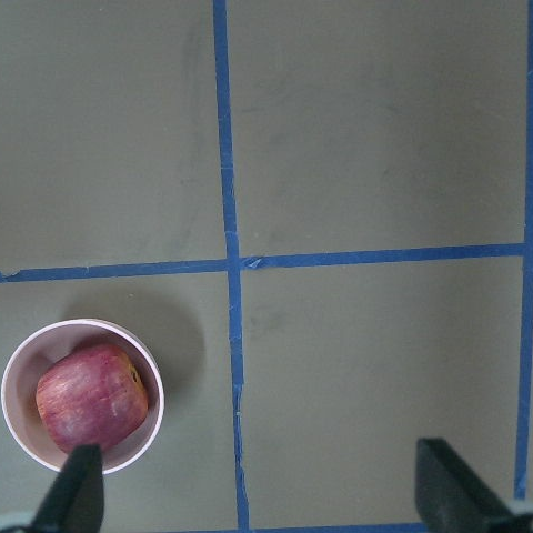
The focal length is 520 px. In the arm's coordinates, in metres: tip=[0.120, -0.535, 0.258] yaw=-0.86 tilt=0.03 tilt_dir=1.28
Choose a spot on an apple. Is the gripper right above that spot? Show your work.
Apple: at (90, 396)
Where the gripper would land: (240, 314)
Error right in the image ≈ -0.104 m
Error up in the image ≈ -0.045 m
Image right, in the arm's axes = (cos(yaw), sin(yaw)) = (cos(-0.86), sin(-0.86)) = (0.652, -0.758)
Image up, in the arm's axes = (-sin(yaw), cos(yaw)) = (0.758, 0.652)
Move = error right × image right + error up × image up = -0.104 × (0.652, -0.758) + (-0.045) × (0.758, 0.652) = (-0.102, 0.049) m
Goal = tip + move = (0.120, -0.535) + (-0.102, 0.049) = (0.018, -0.486) m
Length of the move = √((-0.102)² + 0.049²) = 0.113 m
Lined up (within 0.02 m)? 0.113 ≥ 0.02, so no
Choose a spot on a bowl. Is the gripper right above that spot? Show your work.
Bowl: at (58, 339)
Where the gripper would land: (240, 314)
Error right in the image ≈ -0.141 m
Error up in the image ≈ -0.014 m
Image right, in the arm's axes = (cos(yaw), sin(yaw)) = (cos(-0.86), sin(-0.86)) = (0.652, -0.758)
Image up, in the arm's axes = (-sin(yaw), cos(yaw)) = (0.758, 0.652)
Move = error right × image right + error up × image up = -0.141 × (0.652, -0.758) + (-0.014) × (0.758, 0.652) = (-0.103, 0.098) m
Goal = tip + move = (0.120, -0.535) + (-0.103, 0.098) = (0.017, -0.437) m
Length of the move = √((-0.103)² + 0.098²) = 0.142 m
Lined up (within 0.02 m)? 0.142 ≥ 0.02, so no
